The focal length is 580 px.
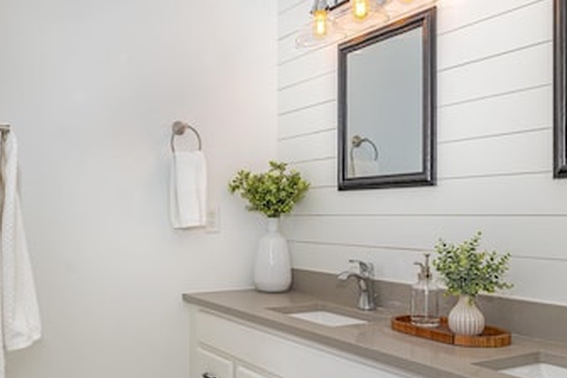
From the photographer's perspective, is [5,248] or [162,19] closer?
[5,248]

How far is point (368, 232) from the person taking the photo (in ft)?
7.99

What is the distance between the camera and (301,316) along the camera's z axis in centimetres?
239

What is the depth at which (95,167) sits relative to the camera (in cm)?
243

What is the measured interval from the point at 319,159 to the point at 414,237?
2.14 ft

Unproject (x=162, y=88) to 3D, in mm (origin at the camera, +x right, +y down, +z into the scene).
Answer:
(-555, -457, 2623)

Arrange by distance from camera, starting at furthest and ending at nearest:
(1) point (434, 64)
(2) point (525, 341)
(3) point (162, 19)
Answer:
(3) point (162, 19) > (1) point (434, 64) > (2) point (525, 341)

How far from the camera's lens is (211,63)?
277 centimetres

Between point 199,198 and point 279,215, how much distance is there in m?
0.40

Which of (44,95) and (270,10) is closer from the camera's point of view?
(44,95)

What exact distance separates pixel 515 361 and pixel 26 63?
6.70ft

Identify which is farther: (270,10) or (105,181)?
(270,10)

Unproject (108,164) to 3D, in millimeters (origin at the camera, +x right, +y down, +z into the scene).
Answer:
(-764, -107, 2463)

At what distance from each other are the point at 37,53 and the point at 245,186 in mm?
1071

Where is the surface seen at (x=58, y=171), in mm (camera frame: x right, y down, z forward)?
(-942, -75, 2333)

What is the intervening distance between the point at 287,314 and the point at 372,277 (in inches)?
14.7

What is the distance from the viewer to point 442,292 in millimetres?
2100

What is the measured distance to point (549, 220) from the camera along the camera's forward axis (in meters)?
1.80

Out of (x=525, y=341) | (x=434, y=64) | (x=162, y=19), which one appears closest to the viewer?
(x=525, y=341)

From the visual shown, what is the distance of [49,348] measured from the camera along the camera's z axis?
2.28 metres

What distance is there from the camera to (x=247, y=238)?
2837 millimetres

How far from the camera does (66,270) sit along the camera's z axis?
2.33 metres

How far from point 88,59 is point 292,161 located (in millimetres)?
1060
